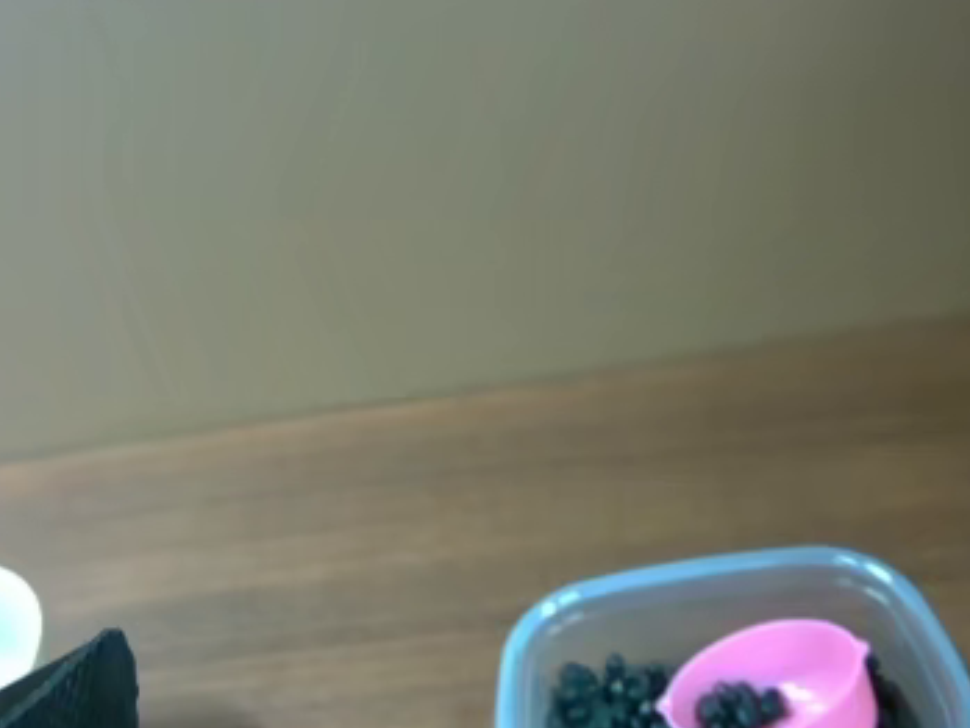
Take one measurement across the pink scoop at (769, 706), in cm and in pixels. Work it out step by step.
Real span ≈ 7.6 cm
Edges: (663, 714), (874, 700)
Span in pixels = √((874 − 663)² + (714 − 700)²) = 211 px
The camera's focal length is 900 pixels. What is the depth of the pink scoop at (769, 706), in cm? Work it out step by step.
Depth = focal length × real span / span in pixels = 900 × 7.6 / 211 = 32.4 cm
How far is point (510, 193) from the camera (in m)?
0.587
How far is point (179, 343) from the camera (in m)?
0.627
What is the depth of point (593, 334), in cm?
64.3
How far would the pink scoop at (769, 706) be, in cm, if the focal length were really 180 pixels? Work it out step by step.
Depth = focal length × real span / span in pixels = 180 × 7.6 / 211 = 6.5 cm
